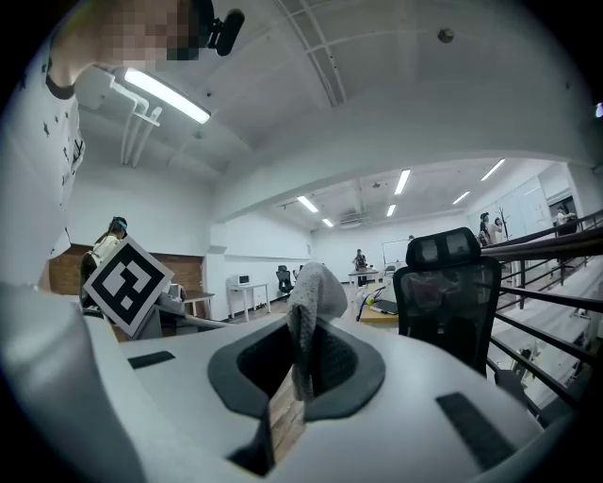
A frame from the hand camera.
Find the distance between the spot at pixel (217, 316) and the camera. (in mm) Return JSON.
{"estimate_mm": 2449}

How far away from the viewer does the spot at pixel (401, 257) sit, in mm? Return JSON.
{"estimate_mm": 4765}

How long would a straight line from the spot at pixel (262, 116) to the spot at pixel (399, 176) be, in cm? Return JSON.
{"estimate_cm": 315.4}

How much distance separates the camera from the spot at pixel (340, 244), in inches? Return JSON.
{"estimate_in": 236.7}

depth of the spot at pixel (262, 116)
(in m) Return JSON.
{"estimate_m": 1.779}

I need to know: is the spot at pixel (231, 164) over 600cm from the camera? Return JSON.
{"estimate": false}

